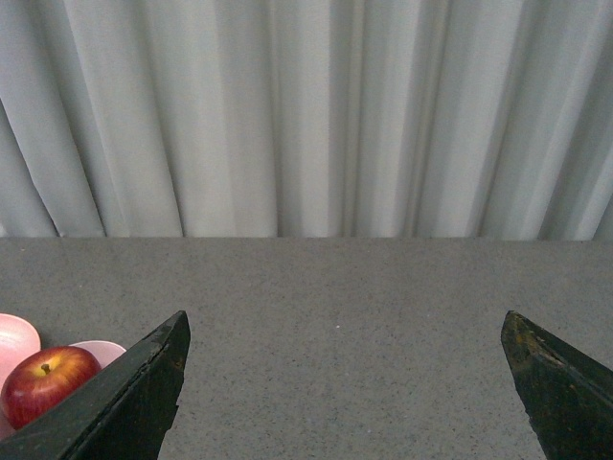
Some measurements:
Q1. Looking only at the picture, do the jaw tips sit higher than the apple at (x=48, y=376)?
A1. Yes

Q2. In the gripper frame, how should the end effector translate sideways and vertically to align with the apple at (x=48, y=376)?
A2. Left 0.234 m, down 0.202 m

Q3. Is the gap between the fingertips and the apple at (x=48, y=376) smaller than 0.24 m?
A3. No

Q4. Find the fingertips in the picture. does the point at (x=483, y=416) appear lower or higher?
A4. Lower

